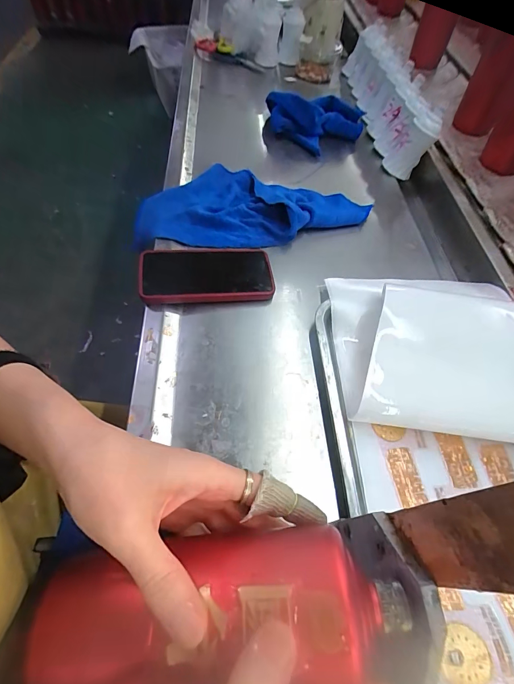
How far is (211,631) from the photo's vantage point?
164 millimetres

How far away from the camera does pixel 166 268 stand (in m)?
0.440

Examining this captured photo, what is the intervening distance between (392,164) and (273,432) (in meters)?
0.602

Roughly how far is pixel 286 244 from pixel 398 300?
0.613ft

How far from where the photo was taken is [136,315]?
4.060 feet

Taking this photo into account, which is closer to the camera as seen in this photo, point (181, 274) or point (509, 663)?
point (509, 663)

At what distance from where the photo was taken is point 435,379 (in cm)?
37.4

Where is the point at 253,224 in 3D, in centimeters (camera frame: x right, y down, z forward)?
(-0.5, -17.7, 51.4)

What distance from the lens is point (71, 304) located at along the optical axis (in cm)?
132.1

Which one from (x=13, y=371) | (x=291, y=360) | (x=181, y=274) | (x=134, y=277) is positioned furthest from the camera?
(x=134, y=277)

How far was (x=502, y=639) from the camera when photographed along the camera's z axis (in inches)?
10.32

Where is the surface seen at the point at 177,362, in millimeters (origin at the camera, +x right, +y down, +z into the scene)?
(-89, 23, 385)

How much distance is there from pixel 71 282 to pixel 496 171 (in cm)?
139.0

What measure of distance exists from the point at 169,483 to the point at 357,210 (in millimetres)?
525

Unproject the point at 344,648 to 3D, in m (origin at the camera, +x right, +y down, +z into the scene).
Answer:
(0.044, 0.154, 0.172)

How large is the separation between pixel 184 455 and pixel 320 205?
47.7 cm

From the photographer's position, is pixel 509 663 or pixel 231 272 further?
pixel 231 272

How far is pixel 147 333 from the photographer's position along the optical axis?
0.396 metres

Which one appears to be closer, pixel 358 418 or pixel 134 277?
pixel 358 418

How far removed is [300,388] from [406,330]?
13.6 centimetres

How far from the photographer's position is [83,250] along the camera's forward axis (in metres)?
1.375

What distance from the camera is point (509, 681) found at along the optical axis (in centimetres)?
25.2

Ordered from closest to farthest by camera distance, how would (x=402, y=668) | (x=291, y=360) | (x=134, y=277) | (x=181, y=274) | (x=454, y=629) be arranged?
(x=402, y=668), (x=454, y=629), (x=291, y=360), (x=181, y=274), (x=134, y=277)
